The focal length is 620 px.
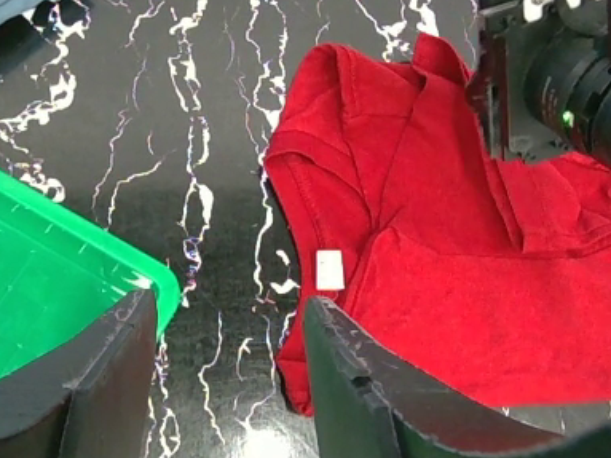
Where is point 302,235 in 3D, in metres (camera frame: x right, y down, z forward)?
(-0.003, 0.004, 0.424)

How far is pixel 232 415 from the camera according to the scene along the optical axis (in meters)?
0.383

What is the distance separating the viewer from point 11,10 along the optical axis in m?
0.403

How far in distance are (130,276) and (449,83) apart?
11.00 inches

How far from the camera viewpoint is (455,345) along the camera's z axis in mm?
426

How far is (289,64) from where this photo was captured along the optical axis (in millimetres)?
467

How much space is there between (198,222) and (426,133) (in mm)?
181

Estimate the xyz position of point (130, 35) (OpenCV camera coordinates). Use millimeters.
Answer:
(-127, -140, 440)

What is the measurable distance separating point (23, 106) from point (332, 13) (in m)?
0.244

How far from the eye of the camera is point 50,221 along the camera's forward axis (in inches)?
12.96

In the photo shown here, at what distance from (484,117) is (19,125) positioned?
0.300 meters

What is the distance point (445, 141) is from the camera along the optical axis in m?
0.470

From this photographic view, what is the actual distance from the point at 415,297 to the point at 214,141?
0.571 ft

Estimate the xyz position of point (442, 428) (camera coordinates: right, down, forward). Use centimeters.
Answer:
(1.6, 2.4, 7.6)

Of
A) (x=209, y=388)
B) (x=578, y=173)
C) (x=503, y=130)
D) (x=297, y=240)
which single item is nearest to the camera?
(x=503, y=130)

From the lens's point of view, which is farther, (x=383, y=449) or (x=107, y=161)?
(x=107, y=161)

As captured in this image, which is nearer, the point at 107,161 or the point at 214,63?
the point at 107,161

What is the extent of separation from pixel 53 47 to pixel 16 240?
0.471 feet

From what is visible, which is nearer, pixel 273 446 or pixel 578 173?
pixel 273 446

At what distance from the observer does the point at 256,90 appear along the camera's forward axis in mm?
453

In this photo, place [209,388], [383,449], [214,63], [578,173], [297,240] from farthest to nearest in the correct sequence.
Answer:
[578,173]
[214,63]
[297,240]
[209,388]
[383,449]

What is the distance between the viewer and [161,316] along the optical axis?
1.078 ft

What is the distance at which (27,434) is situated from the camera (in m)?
0.064
